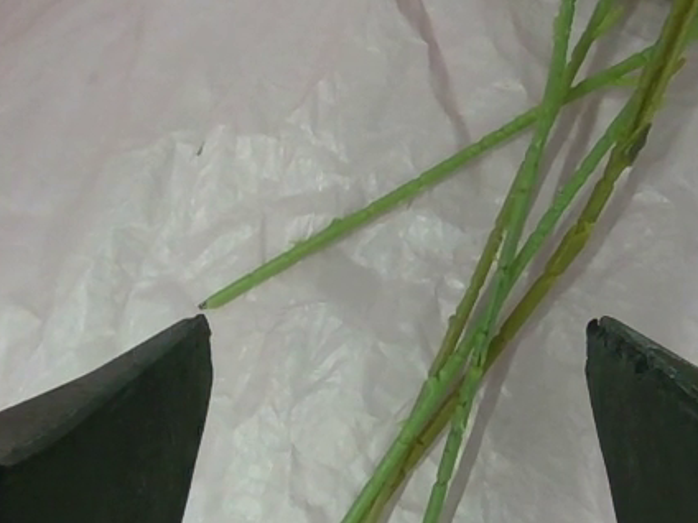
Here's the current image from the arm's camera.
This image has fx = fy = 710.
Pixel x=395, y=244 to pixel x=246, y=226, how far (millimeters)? 62
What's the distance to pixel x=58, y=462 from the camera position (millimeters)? 86
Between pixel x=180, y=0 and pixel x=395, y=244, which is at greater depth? pixel x=180, y=0
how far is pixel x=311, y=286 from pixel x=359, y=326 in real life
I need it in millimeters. 25
